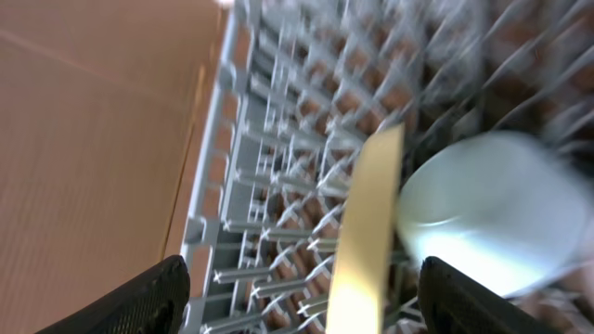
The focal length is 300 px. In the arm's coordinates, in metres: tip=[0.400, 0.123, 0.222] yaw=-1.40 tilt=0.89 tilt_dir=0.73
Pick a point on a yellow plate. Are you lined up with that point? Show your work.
Yellow plate: at (366, 231)
Where the gripper would land if lowered straight down: (363, 266)
Gap right in the image ~ 0.001 m
Gap up in the image ~ 0.016 m
Image right, in the arm's axes = (cos(yaw), sin(yaw)) = (cos(-1.40), sin(-1.40)) = (0.170, -0.985)
Image up, in the arm's axes = (-sin(yaw), cos(yaw)) = (0.985, 0.170)
Move = gap right * image right + gap up * image up = 0.001 * (0.170, -0.985) + 0.016 * (0.985, 0.170) = (0.016, 0.002) m
Target = tip + move = (0.400, 0.123) + (0.016, 0.002) = (0.416, 0.125) m
Distance to move = sqrt(0.016**2 + 0.002**2) = 0.016 m
Lined up (within 0.02 m)? 0.016 < 0.02, so yes
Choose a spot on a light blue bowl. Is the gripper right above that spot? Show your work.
Light blue bowl: at (491, 213)
Where the gripper would land if lowered straight down: (363, 266)
Gap right in the image ~ 0.054 m
Gap up in the image ~ 0.027 m
Image right, in the arm's axes = (cos(yaw), sin(yaw)) = (cos(-1.40), sin(-1.40)) = (0.170, -0.985)
Image up, in the arm's axes = (-sin(yaw), cos(yaw)) = (0.985, 0.170)
Move = gap right * image right + gap up * image up = 0.054 * (0.170, -0.985) + 0.027 * (0.985, 0.170) = (0.036, -0.049) m
Target = tip + move = (0.400, 0.123) + (0.036, -0.049) = (0.436, 0.074) m
Distance to move = sqrt(0.036**2 + (-0.049)**2) = 0.061 m
Lined up (within 0.02 m)? 0.061 >= 0.02, so no
